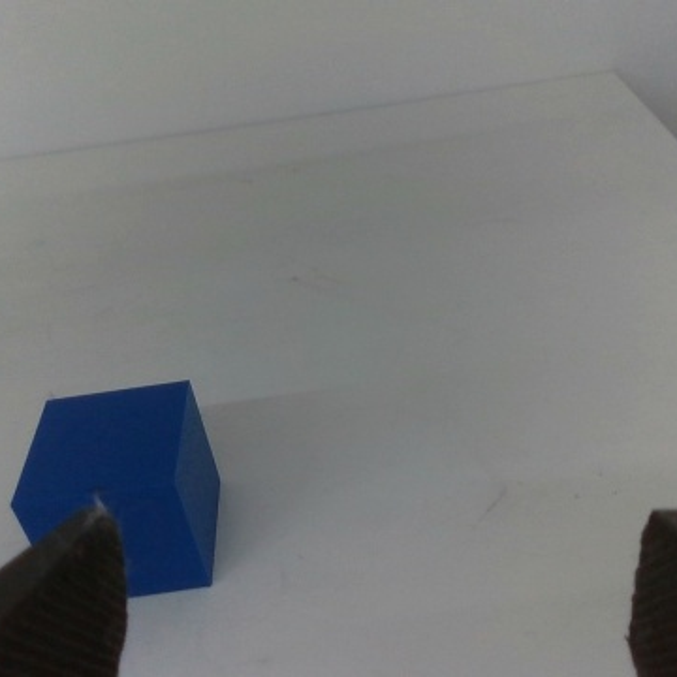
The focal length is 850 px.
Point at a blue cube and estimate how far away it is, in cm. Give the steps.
Location: (121, 450)
Endpoints: (102, 394), (129, 595)
Apparent size = √((129 − 102)² + (595 − 394)²) = 203 px
True size ≈ 6.7 cm
Distance from the camera = focal length × true size ÷ apparent size = 850 × 6.7 ÷ 203 = 28.1 cm
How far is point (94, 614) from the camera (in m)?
0.104
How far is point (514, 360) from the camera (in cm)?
35.4
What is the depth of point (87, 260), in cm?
48.4
